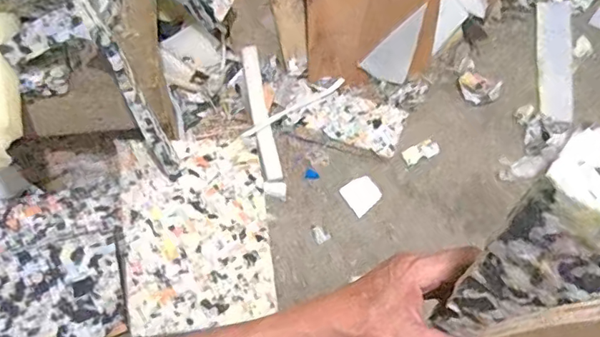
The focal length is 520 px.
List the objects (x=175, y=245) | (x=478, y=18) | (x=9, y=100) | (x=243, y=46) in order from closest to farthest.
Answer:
(x=9, y=100) → (x=175, y=245) → (x=243, y=46) → (x=478, y=18)

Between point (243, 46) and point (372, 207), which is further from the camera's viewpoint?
point (243, 46)

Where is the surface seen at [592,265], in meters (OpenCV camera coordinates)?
(0.134, 0.045, 0.243)

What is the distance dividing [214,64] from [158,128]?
27.0cm

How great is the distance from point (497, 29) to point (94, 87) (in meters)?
0.845

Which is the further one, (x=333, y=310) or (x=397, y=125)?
(x=397, y=125)

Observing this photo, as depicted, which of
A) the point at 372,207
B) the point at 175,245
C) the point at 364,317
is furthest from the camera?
the point at 372,207

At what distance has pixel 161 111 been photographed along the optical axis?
2.533 feet

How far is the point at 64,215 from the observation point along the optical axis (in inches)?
29.71

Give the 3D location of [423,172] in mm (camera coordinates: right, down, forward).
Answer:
(222, 7, 949)

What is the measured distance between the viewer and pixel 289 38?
992 mm

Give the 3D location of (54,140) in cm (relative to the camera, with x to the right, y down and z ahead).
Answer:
(-40.7, -4.7, 85.0)

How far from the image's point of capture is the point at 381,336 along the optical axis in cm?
34.9

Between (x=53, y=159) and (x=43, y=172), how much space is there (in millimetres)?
28

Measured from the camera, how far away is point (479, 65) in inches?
43.81

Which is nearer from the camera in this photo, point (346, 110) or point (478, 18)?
point (346, 110)

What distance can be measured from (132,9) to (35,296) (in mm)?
461

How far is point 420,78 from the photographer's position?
105.8cm

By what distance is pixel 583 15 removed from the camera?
1.218 m

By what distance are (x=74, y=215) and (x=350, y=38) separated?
0.580 meters

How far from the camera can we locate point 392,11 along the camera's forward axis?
0.974m

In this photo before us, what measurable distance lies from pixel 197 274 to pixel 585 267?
59.6cm

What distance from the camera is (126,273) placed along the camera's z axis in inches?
28.64
